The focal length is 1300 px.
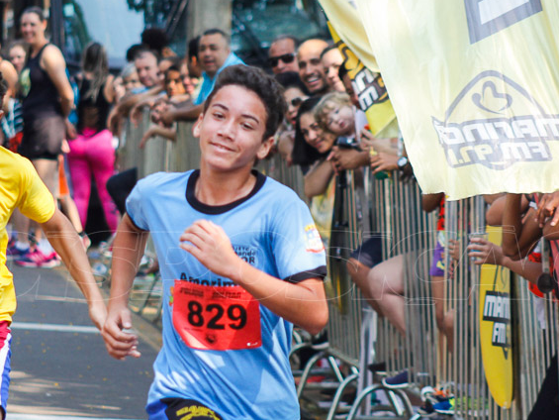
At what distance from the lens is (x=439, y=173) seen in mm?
4322

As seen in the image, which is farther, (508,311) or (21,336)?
(21,336)

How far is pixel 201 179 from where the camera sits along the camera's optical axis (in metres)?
4.19

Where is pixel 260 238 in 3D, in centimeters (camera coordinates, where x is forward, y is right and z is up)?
(404, -6, -9)

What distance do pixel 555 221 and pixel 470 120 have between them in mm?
714

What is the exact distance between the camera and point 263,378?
4.07 m

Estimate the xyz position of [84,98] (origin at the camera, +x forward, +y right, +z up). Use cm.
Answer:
(1283, -193, 110)

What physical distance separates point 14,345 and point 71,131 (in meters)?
3.92

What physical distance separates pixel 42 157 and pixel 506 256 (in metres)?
6.96

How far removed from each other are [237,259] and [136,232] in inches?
27.1

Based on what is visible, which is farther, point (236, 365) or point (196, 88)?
point (196, 88)

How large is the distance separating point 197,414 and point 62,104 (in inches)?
313

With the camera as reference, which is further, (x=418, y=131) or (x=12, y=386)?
(x=12, y=386)

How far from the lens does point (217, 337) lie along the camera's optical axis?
4.05m

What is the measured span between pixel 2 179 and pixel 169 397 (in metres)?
1.06

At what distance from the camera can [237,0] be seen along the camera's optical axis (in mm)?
14674

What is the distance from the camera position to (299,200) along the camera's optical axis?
4130 mm

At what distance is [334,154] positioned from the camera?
7.09 m

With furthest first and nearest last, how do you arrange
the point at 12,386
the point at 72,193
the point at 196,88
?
the point at 72,193 > the point at 196,88 > the point at 12,386

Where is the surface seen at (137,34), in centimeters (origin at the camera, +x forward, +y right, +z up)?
(1467, -161, 198)

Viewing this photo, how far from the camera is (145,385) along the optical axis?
7.80 meters

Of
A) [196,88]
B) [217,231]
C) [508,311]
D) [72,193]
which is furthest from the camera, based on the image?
[72,193]

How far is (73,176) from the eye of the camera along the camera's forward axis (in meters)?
12.7
